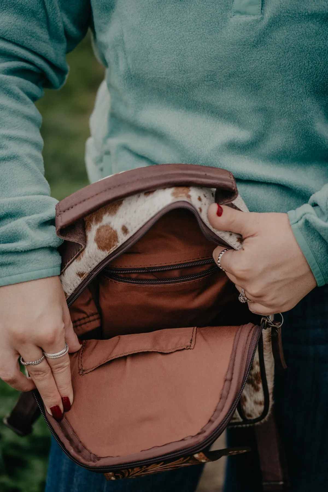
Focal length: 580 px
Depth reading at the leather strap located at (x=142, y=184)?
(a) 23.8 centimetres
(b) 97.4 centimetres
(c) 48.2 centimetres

c

